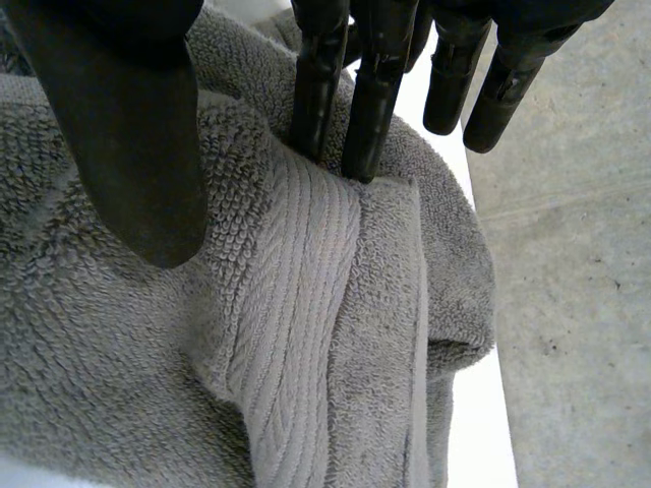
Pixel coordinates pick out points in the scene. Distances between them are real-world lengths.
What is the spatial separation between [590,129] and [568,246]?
7.06 inches

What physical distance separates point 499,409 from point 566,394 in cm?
8.9

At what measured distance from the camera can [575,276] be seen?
0.563m

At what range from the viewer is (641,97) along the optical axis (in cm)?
55.9

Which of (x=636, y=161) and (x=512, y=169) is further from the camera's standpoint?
(x=512, y=169)

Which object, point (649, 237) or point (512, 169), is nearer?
point (649, 237)

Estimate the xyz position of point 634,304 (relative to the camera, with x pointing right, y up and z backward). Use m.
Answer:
(0.407, -0.083, -0.517)

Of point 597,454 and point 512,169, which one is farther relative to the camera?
point 512,169

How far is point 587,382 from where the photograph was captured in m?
0.529

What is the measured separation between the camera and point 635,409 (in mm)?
496

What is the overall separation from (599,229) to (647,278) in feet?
0.275

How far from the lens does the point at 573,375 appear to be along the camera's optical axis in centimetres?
54.0

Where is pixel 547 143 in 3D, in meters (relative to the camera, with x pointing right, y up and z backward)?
(0.353, 0.152, -0.622)

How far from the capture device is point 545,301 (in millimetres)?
579

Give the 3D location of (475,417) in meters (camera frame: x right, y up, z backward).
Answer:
(0.178, -0.204, -0.460)

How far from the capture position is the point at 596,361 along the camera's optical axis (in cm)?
52.8

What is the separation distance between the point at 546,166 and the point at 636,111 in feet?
0.425

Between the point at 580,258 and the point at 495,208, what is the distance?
0.143 meters

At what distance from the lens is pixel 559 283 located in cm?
57.3

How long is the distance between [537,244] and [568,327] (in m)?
0.126

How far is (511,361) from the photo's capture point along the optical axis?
23.24 inches
